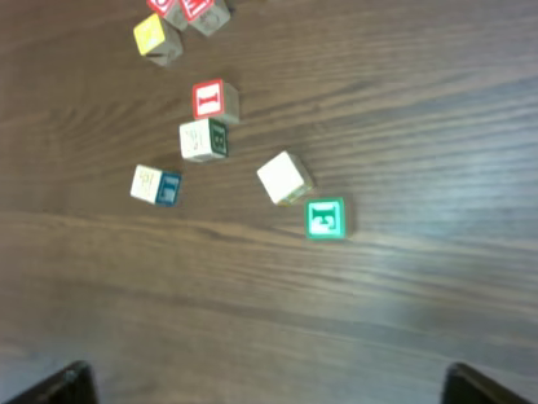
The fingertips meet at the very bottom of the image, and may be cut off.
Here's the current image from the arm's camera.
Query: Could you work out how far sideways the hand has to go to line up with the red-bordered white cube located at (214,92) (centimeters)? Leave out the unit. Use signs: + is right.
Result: -4.7
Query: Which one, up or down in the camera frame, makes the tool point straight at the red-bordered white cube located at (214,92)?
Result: up
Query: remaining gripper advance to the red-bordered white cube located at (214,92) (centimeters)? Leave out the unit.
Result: 29.9
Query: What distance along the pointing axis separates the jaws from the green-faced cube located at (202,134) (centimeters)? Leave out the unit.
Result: 28.8
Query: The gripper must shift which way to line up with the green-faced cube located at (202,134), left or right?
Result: left
